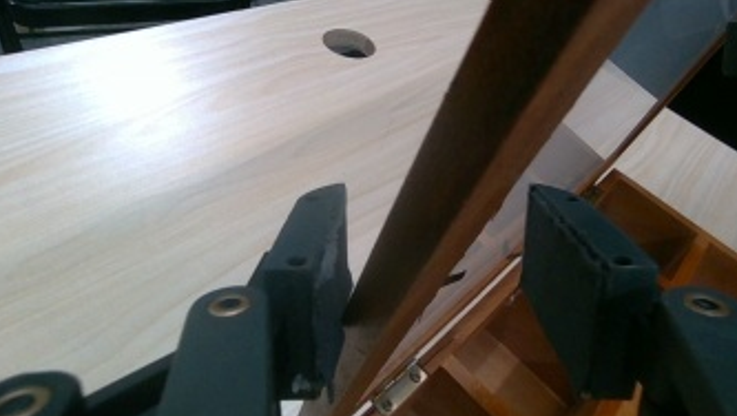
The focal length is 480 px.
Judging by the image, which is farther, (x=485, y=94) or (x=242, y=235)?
(x=242, y=235)

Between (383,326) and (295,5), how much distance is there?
0.447m

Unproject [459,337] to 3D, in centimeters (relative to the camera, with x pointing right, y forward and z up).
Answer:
(3.9, 20.5, -5.5)

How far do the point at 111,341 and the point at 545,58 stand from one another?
23.5 cm

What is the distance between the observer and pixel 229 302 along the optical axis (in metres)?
0.071

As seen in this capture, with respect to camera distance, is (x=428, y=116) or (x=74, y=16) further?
(x=74, y=16)

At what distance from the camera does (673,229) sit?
290mm

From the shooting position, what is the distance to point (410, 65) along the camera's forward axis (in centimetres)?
43.7

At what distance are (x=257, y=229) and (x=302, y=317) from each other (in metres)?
0.213

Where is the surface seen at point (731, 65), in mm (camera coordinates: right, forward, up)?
(154, 194, 61)

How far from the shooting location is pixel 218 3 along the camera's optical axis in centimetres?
95.2

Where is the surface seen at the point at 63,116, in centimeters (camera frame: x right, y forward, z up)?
(-19.3, 30.9, 5.8)

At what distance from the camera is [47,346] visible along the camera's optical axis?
21.8 cm

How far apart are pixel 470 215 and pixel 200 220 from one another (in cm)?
24.0

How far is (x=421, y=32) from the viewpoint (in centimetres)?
48.5

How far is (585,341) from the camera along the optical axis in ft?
0.245

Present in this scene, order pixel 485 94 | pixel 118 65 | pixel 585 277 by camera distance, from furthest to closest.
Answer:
pixel 118 65 → pixel 585 277 → pixel 485 94

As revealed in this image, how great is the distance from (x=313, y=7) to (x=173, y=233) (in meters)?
0.298

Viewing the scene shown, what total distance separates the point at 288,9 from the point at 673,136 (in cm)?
39.9

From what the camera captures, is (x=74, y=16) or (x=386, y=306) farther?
(x=74, y=16)

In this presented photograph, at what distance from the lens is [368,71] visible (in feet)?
1.361

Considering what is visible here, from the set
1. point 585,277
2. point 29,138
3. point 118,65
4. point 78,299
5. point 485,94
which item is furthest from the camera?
point 118,65

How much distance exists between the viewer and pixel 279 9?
454mm
